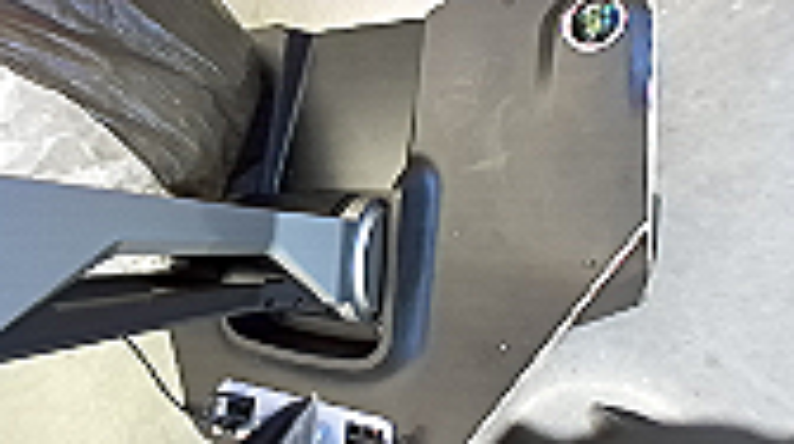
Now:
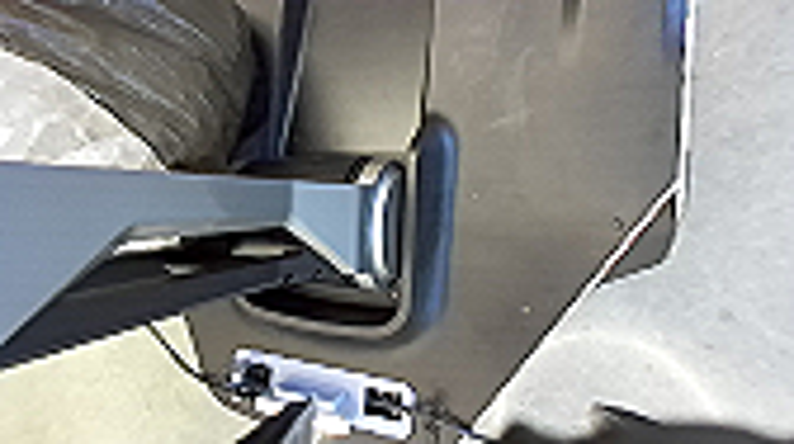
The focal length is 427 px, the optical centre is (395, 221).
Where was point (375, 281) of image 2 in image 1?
[356, 313]
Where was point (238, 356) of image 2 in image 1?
[222, 387]
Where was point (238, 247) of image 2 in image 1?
[228, 276]
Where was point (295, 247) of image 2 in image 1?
[278, 276]
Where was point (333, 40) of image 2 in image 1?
[330, 86]
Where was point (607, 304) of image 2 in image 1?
[594, 347]
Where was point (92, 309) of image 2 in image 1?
[77, 324]
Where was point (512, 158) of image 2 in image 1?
[491, 199]
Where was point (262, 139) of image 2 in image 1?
[258, 173]
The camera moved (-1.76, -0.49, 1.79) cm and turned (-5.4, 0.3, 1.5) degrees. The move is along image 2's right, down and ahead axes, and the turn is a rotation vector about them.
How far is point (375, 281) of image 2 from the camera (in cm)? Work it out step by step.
Match in image 1: (356, 313)
Lens distortion: small
Corrected for the turn = (356, 313) rotated by (5.4, -0.3, -1.5) degrees = (356, 273)
Parallax in x = 356 - 375 = -19 px
Pixels from centre = 356 - 395 = -39 px
Depth = (focal length * move right - pixels from centre * move ahead) / parallax = (427 * (-1.76) - (-39) * 1.79) / (-19) = (-751.52 - (-69.81)) / (-19) = -681.71 / (-19) = 35.9 cm
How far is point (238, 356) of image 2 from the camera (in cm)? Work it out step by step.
Match in image 1: (222, 387)
Lens distortion: small
Corrected for the turn = (222, 387) rotated by (5.4, -0.3, -1.5) degrees = (229, 347)
Parallax in x = 229 - 238 = -9 px, too small to triangulate
Estimated depth ≈ 49.8 cm
